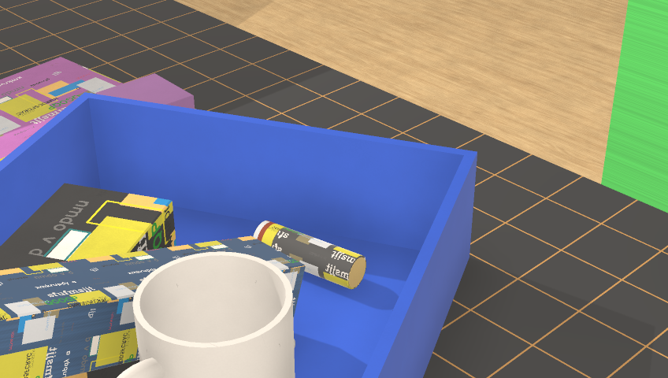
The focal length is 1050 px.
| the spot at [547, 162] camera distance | 75.9 centimeters |
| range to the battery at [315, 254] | 62.2 centimeters |
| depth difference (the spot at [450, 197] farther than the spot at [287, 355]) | 11.4 centimeters |
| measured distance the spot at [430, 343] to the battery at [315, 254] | 9.5 centimeters |
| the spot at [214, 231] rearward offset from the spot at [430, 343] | 11.1 centimeters |
